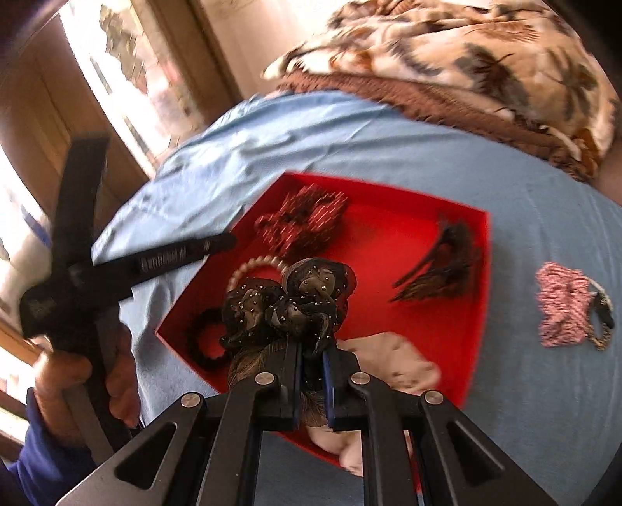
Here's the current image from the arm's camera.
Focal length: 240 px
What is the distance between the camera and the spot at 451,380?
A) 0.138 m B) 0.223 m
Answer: A
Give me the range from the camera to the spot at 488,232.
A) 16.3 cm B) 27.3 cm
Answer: A
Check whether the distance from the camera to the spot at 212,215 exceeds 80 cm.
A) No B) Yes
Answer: A
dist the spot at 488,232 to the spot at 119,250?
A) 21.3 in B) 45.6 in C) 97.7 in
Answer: A
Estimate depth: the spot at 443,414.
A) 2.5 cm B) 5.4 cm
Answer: B
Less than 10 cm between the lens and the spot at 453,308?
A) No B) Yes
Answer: A
